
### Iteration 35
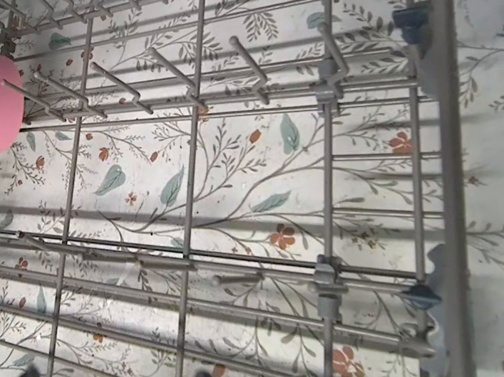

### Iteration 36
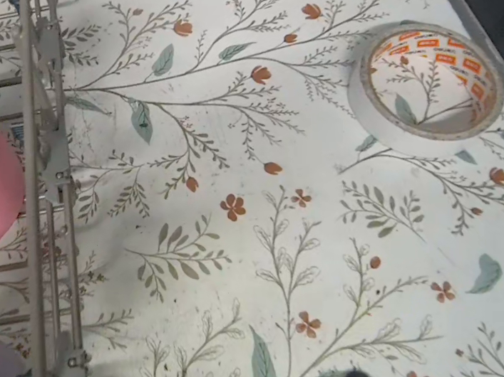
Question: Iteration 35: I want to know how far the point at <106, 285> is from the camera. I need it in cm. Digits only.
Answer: 38.2

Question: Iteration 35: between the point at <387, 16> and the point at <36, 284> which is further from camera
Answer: point at <36, 284>

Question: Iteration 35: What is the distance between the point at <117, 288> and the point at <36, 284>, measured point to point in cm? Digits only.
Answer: 9.0

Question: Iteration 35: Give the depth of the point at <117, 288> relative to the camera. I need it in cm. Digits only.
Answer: 37.8

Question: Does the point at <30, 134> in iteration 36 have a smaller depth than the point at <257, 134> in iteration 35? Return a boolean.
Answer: true

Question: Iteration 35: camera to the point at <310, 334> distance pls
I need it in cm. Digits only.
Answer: 32.8

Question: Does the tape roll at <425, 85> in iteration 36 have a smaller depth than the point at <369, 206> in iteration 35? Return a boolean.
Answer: false

